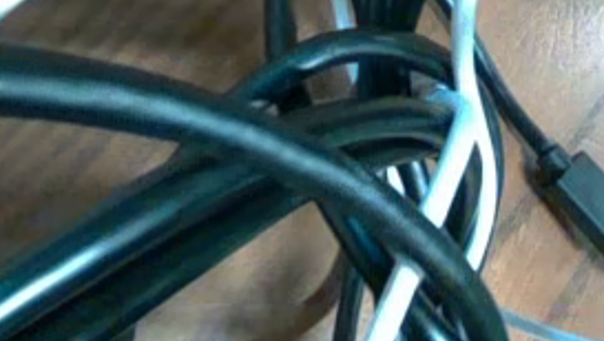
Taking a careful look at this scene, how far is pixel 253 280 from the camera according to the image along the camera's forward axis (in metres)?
0.15

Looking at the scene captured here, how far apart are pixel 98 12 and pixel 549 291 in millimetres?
125

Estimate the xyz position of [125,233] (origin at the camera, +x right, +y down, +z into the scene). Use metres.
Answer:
(-0.018, 0.006, 0.074)

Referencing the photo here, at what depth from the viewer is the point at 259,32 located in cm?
16.0

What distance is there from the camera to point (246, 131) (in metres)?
0.07

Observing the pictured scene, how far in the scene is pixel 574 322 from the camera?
0.591ft

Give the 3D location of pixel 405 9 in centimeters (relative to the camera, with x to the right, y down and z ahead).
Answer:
(1.7, -2.7, 11.9)

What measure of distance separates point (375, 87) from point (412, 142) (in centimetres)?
2.2

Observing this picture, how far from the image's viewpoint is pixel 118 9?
147mm

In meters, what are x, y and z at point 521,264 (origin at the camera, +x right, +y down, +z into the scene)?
(0.055, 0.023, 0.177)

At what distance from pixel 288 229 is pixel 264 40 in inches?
1.65

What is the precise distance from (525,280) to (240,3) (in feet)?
0.31

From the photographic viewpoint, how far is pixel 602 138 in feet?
0.65

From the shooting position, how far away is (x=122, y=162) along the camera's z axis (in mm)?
142

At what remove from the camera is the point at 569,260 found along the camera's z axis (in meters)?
0.18

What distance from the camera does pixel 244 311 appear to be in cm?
14.7
